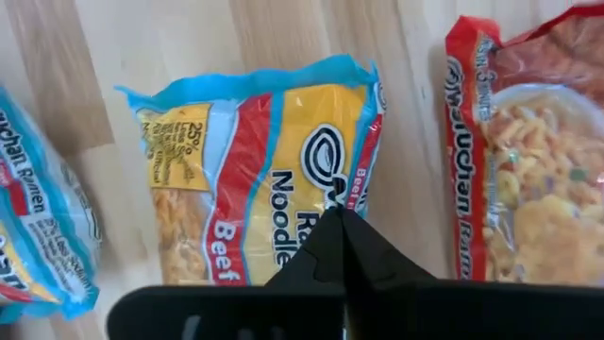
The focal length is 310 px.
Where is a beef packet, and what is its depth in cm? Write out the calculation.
Location: (260, 175)
Edges: (152, 190), (374, 160)
Apparent size = sqrt((374 - 152)**2 + (190 - 160)**2) = 224 px
Real size ~ 9.1 cm
Distance from the camera = focal length * real size / apparent size = 310 * 9.1 / 224 = 12.6 cm
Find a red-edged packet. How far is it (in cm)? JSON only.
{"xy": [524, 152], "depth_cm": 10.5}
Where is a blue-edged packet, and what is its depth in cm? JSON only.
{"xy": [38, 227], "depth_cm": 15.3}
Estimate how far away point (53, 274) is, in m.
0.149
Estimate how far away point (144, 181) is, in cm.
17.5
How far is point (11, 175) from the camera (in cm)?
14.5
